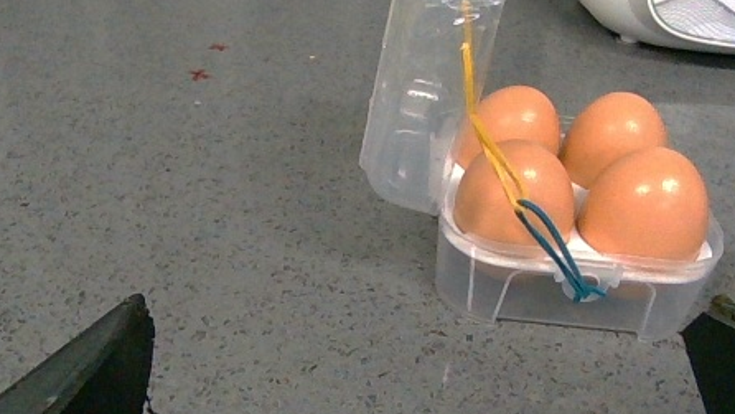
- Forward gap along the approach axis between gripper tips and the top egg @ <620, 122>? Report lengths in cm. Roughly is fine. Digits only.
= 15
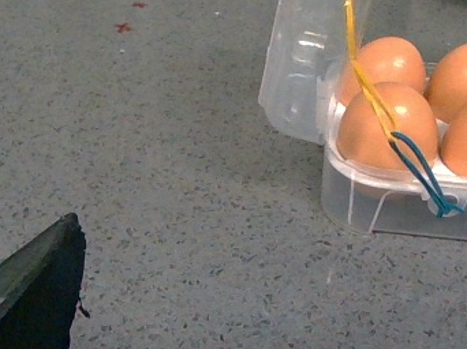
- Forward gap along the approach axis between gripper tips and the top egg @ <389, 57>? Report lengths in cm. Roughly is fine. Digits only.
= 16
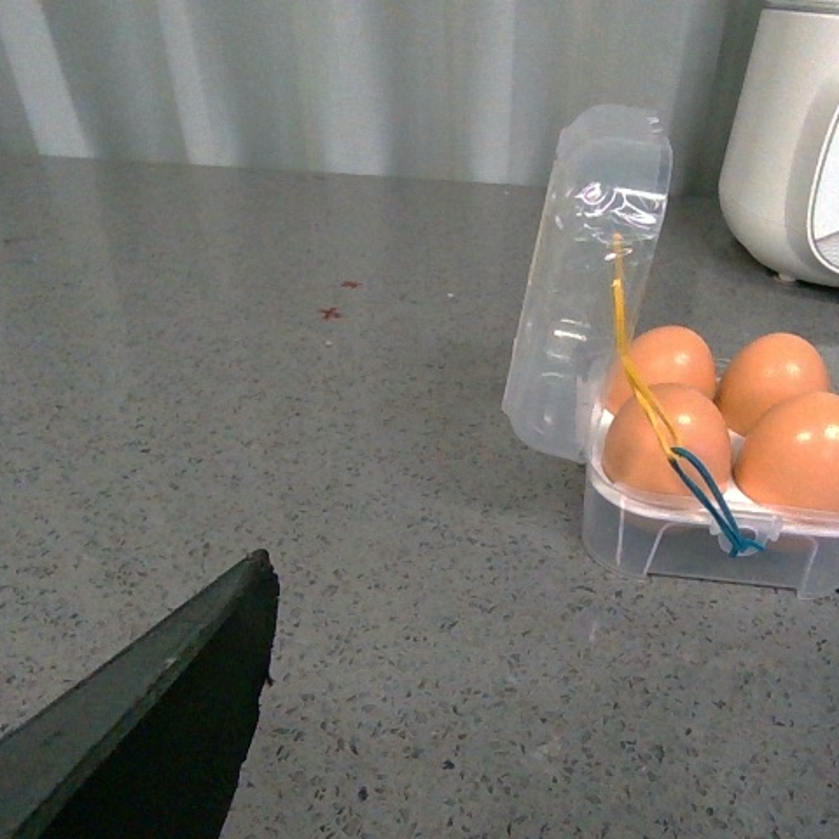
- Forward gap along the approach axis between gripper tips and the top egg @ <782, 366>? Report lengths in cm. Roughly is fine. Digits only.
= 15
